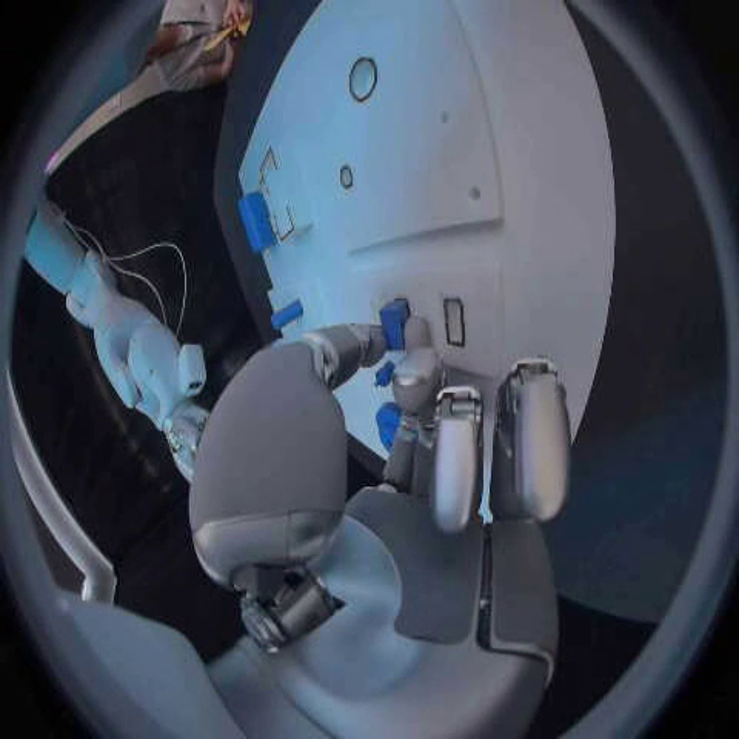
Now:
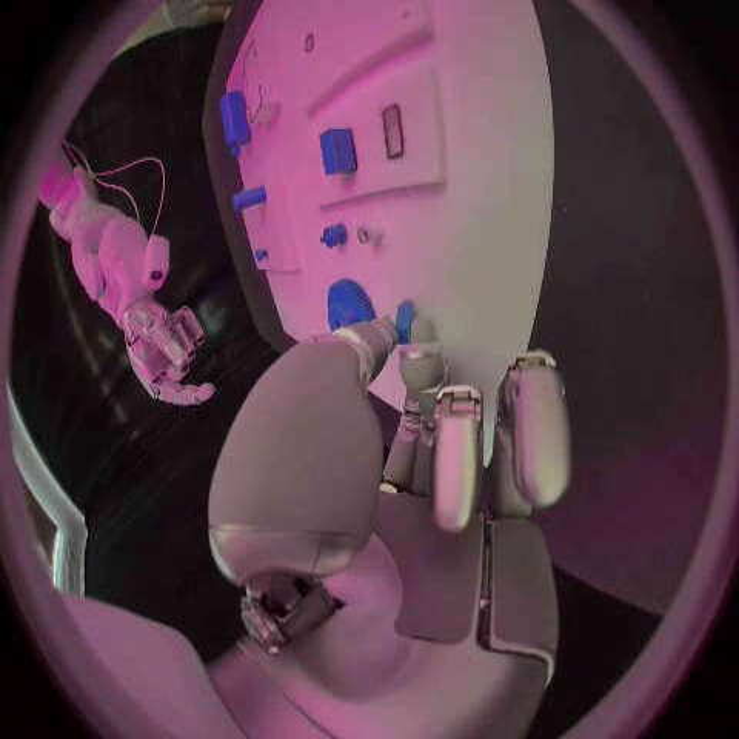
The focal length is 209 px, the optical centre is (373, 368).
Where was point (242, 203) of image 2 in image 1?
[281, 322]
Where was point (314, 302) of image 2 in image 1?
[358, 405]
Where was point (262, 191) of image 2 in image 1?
[298, 306]
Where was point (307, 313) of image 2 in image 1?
[349, 409]
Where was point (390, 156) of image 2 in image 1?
[449, 341]
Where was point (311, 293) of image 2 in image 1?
[355, 398]
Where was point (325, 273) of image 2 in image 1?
[372, 391]
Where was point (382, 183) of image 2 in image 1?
[440, 359]
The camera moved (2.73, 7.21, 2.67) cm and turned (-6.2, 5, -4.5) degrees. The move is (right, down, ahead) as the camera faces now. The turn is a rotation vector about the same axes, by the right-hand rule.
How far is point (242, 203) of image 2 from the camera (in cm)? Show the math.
Match in image 1: (281, 322)
Lens distortion: too large to triangulate
Depth by eye ~ 17.5 cm
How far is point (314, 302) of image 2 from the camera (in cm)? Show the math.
Match in image 1: (358, 405)
Lens distortion: too large to triangulate
Depth by eye ~ 24.6 cm
